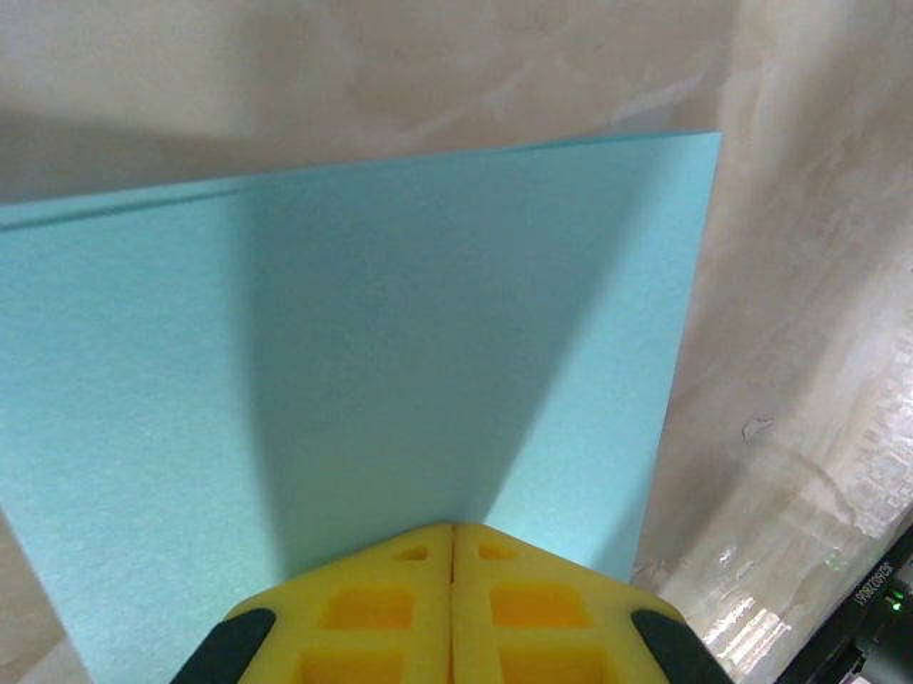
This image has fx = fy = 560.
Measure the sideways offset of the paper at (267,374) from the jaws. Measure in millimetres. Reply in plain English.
The lateral offset of the paper at (267,374) from the gripper fingertips is 21 mm left.
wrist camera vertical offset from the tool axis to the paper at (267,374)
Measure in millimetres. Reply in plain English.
Measured in the wrist cam image, the paper at (267,374)'s vertical distance from the end effector's aim line is 42 mm up.
